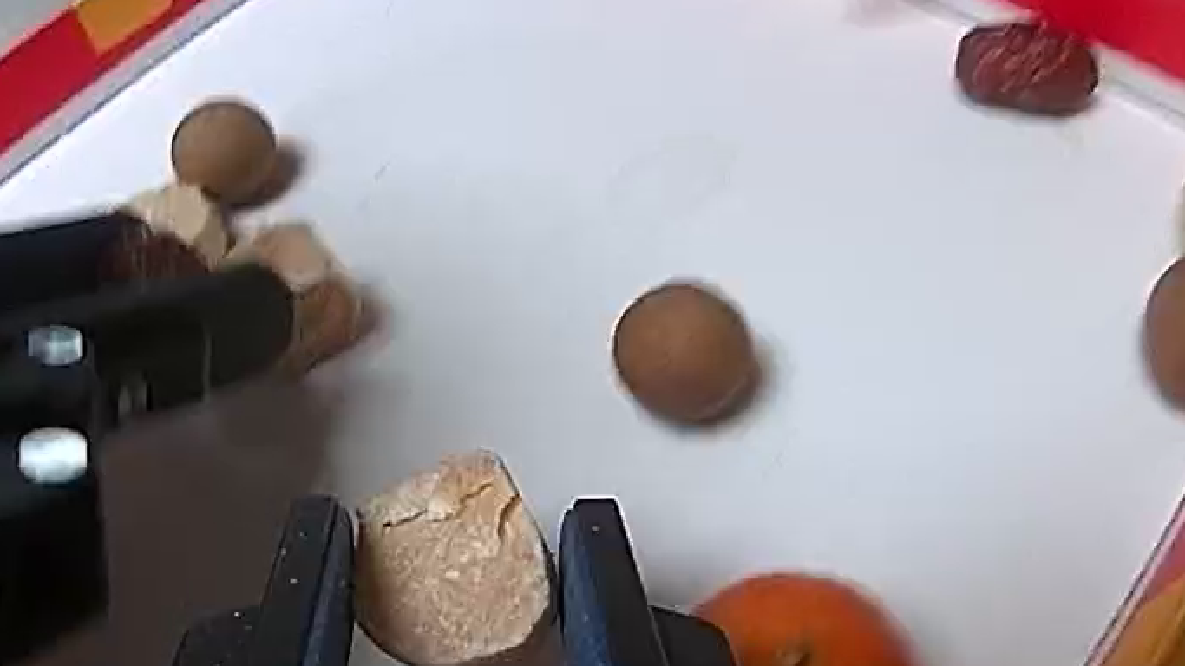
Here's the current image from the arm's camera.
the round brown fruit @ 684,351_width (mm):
22
